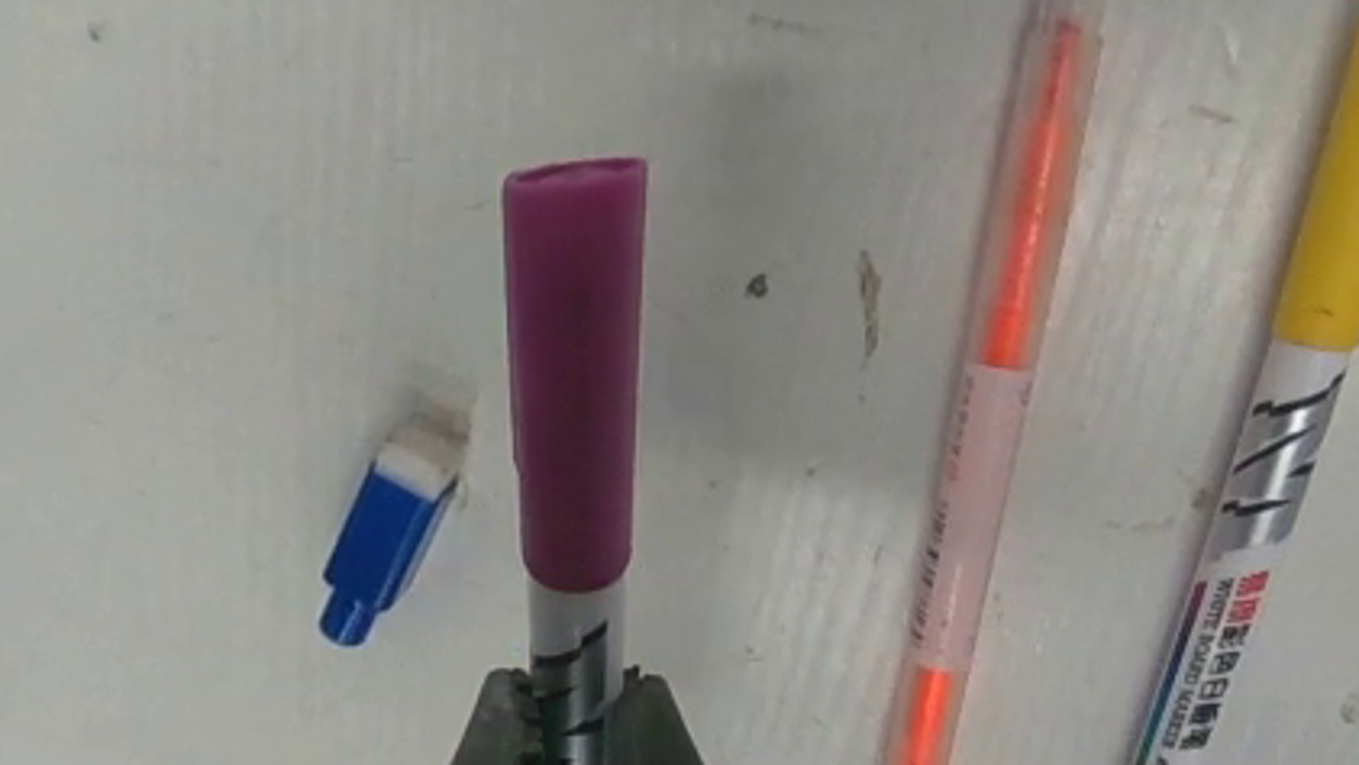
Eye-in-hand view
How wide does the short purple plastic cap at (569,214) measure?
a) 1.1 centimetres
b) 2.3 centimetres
a)
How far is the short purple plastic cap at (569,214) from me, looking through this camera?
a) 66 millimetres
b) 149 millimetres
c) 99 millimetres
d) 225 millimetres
c)
